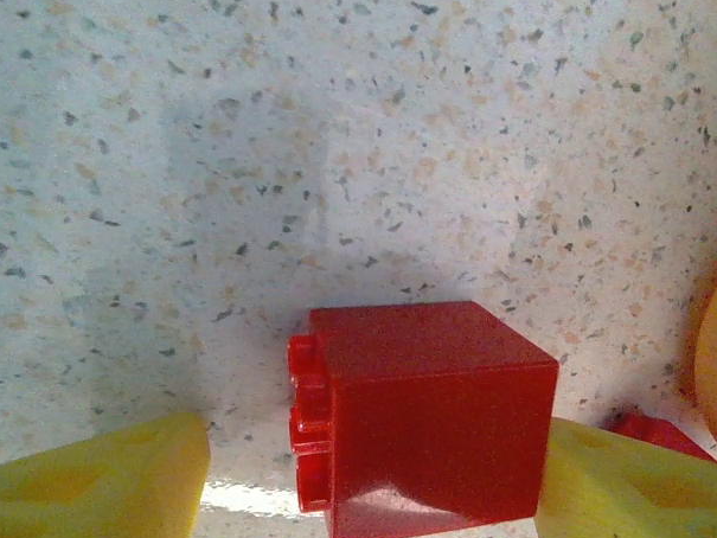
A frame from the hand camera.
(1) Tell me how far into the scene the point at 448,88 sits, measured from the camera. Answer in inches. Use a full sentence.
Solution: From the lens, the point at 448,88 is about 3.7 inches away.
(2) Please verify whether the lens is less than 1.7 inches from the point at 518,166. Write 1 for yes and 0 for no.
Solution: 0
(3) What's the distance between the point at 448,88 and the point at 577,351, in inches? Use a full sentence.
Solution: As the crow flies, the point at 448,88 to the point at 577,351 is 2.8 inches.
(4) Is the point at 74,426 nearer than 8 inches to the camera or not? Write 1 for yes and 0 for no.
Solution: 1
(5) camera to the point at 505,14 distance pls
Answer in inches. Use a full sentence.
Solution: The scene depth at the point at 505,14 is 3.6 inches.
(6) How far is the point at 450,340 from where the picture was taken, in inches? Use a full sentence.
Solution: The depth of the point at 450,340 is 3.3 inches.
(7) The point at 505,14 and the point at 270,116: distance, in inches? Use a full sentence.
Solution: A string stretched from the point at 505,14 to the point at 270,116 would measure 2.0 inches.
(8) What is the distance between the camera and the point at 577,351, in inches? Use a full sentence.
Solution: The point at 577,351 sits 4.5 inches from the camera.
